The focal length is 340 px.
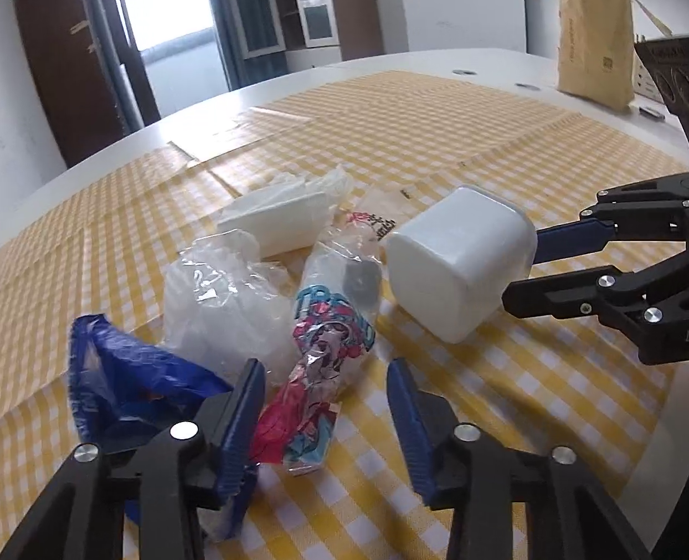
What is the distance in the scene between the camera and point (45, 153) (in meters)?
1.203

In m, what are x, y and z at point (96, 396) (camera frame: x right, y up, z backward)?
(-0.103, -0.049, -0.109)

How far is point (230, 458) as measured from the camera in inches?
2.86

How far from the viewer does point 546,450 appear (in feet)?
0.408

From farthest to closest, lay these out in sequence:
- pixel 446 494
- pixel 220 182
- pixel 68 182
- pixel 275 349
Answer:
pixel 68 182
pixel 220 182
pixel 275 349
pixel 446 494

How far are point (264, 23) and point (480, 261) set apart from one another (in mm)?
3311

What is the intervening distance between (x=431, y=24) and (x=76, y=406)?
2.793m

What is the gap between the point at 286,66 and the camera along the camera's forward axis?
8.740 ft

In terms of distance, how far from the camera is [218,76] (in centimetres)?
281.9

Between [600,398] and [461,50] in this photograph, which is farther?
[461,50]

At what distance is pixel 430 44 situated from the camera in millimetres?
2049

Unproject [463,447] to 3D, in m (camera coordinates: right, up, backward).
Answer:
(0.029, -0.039, -0.070)

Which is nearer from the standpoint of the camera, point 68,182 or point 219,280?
point 219,280

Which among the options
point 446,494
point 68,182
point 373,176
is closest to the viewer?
point 446,494

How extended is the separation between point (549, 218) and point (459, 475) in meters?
0.257

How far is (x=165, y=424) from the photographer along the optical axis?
0.115 metres

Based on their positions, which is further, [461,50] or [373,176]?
[461,50]

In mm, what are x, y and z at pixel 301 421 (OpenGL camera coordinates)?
(-17, -56, -125)

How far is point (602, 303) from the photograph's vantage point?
9.5 cm

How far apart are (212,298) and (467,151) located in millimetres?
327

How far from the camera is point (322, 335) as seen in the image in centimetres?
14.3

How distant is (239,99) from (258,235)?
72.5cm

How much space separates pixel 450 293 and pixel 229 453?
11.9cm
